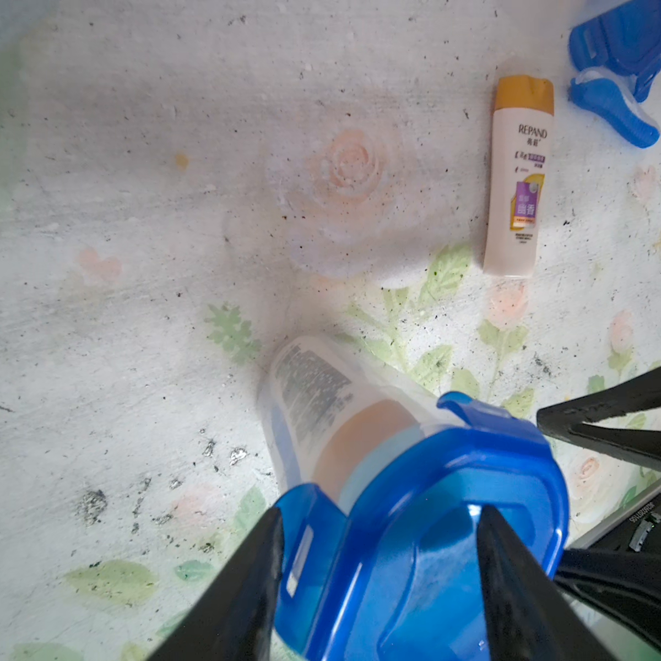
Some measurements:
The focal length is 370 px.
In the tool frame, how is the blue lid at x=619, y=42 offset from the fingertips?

177mm right, 137mm up, 275mm forward

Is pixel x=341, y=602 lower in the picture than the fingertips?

yes

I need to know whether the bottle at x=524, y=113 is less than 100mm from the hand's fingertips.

no

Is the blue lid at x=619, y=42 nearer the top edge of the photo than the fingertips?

yes

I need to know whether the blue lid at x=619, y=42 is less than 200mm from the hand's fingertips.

no

